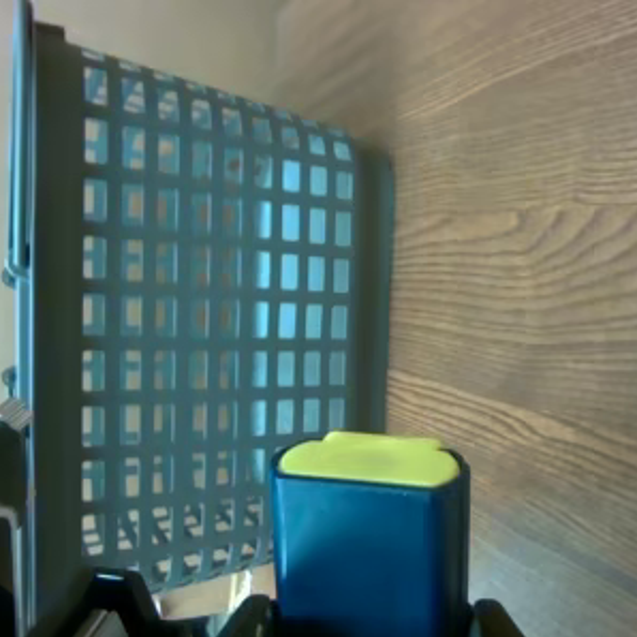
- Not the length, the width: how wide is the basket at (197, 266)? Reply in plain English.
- For the basket at (197, 266), the width is 10.7 inches.
